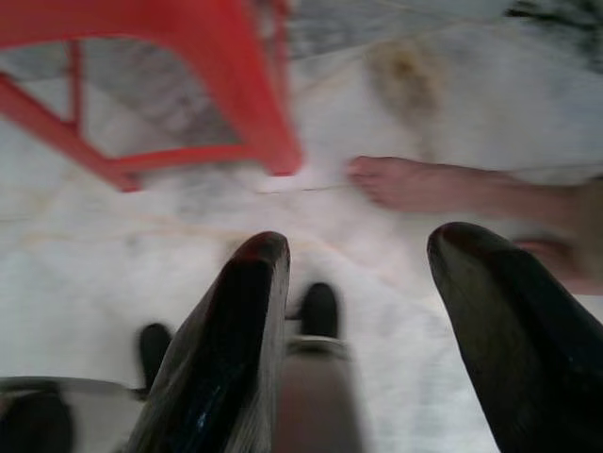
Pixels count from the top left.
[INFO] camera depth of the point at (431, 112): 27.2 inches.
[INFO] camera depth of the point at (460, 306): 3.4 inches.
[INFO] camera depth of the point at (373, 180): 21.4 inches.
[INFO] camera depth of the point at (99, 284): 26.3 inches.
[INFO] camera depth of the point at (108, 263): 26.5 inches.
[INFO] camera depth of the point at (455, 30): 29.2 inches.
